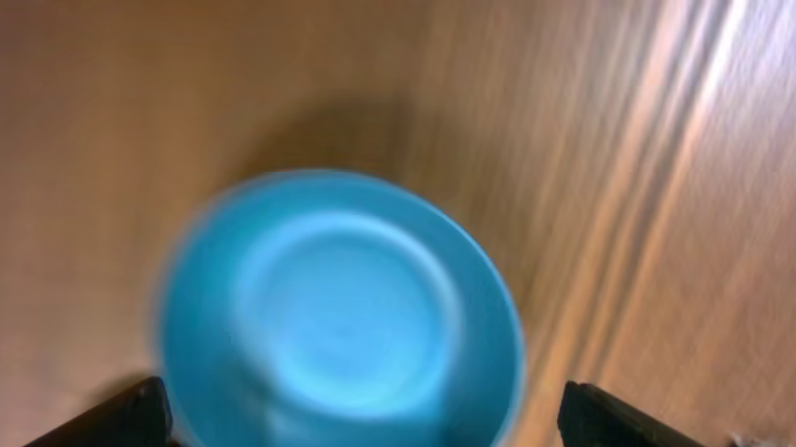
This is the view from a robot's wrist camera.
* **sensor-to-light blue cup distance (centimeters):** 26.0
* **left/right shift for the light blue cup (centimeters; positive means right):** -2.1
